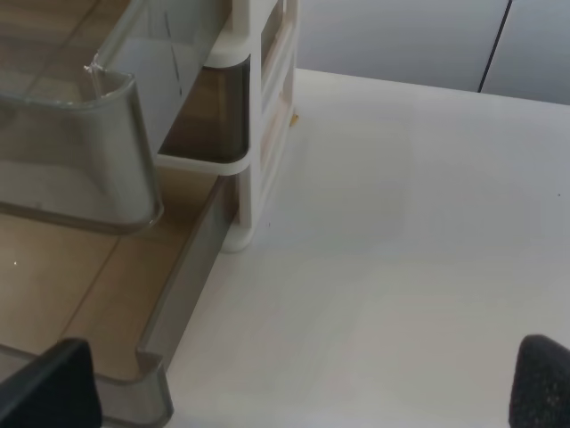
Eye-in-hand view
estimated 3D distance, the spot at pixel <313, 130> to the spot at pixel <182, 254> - 11.4 in.
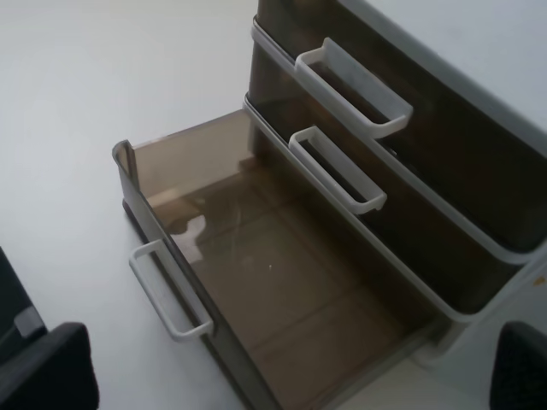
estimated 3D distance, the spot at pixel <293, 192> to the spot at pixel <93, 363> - 11.5 in.
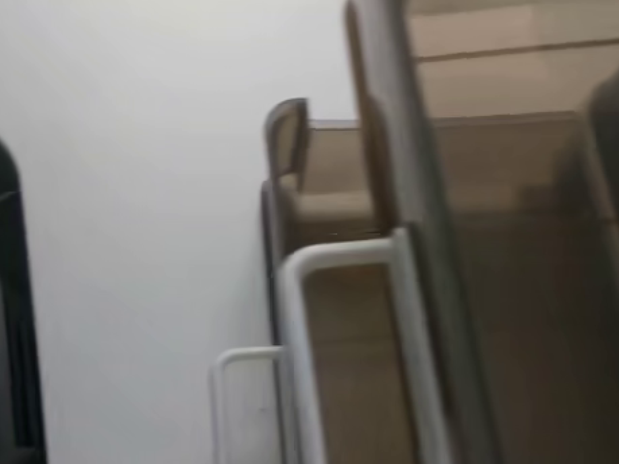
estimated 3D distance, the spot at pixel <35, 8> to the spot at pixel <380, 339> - 10.9 in.
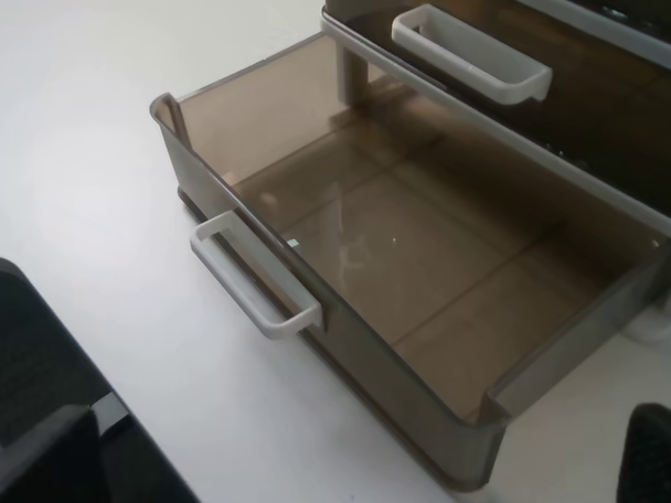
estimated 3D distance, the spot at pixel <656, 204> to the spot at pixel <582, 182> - 1.6 in.
